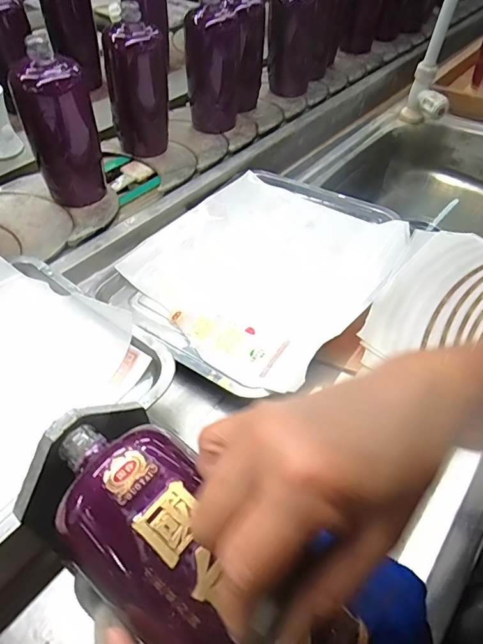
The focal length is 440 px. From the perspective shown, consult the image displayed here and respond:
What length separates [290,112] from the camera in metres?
0.810

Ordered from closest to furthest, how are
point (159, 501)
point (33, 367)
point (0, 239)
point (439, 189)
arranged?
point (159, 501), point (33, 367), point (0, 239), point (439, 189)

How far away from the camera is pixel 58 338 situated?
1.331 ft

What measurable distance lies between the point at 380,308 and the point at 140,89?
1.547ft

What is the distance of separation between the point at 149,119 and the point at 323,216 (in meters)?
0.308

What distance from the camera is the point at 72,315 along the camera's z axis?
16.32 inches

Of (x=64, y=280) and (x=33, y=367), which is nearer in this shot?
(x=33, y=367)

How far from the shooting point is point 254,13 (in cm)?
70.6

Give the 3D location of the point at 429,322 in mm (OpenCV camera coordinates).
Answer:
(199, 1, 464)

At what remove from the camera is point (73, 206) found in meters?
0.602

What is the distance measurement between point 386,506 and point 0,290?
42.7 centimetres

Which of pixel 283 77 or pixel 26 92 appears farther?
pixel 283 77

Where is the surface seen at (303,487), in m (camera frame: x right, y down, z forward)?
(0.021, 0.057, 0.152)

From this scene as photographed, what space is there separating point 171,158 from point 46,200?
7.99 inches

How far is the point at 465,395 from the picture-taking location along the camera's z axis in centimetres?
19.1

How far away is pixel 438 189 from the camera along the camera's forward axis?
2.677 feet

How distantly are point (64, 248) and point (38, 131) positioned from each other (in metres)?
0.142

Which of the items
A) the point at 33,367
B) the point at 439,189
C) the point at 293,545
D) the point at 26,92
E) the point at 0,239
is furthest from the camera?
the point at 439,189

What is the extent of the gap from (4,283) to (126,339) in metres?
0.165

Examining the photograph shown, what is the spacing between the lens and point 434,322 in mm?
465

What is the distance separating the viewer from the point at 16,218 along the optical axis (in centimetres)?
57.8

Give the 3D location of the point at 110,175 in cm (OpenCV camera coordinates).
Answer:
(-20.2, -22.7, 67.7)

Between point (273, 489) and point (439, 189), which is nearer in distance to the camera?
point (273, 489)
